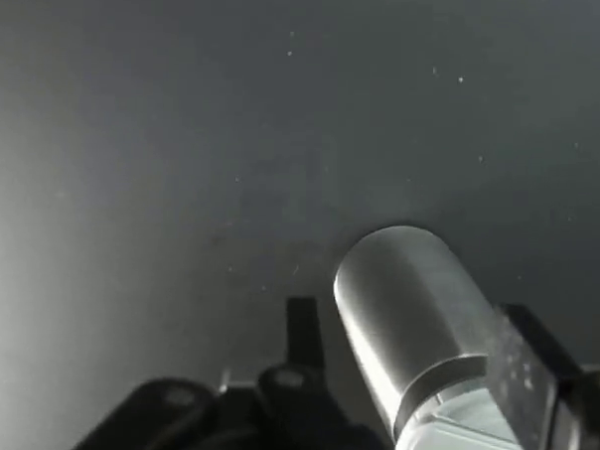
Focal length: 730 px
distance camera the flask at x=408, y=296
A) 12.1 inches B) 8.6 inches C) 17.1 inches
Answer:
C
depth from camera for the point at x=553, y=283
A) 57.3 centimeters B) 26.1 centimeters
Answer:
A
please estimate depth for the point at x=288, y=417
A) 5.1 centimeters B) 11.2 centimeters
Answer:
B
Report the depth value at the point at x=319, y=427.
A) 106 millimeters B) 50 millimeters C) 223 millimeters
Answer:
A
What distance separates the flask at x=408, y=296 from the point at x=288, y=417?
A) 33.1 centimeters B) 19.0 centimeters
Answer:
A
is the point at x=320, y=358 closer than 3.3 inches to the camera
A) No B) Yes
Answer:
A
